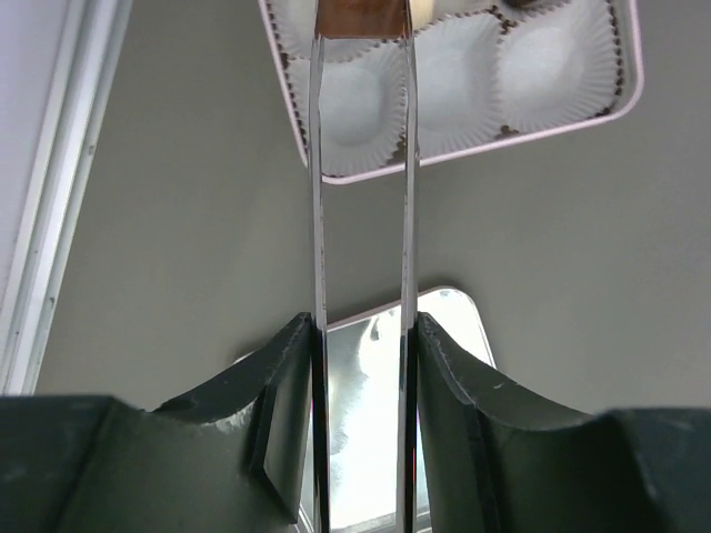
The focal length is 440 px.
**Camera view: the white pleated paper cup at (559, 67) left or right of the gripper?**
right

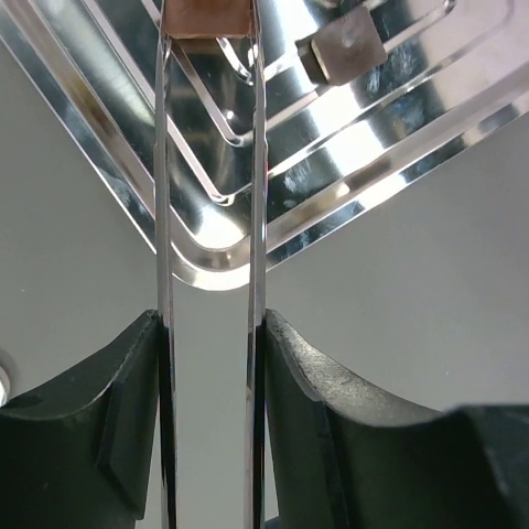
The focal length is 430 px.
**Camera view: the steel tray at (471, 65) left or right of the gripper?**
right

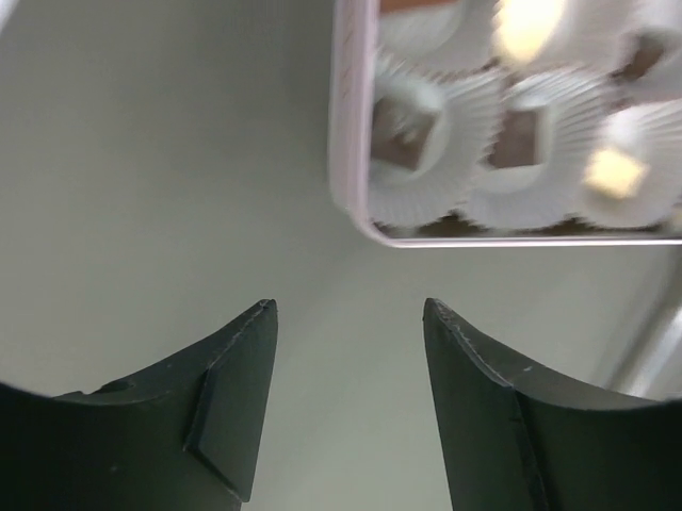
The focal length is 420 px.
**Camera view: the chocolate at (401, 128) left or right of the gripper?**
right

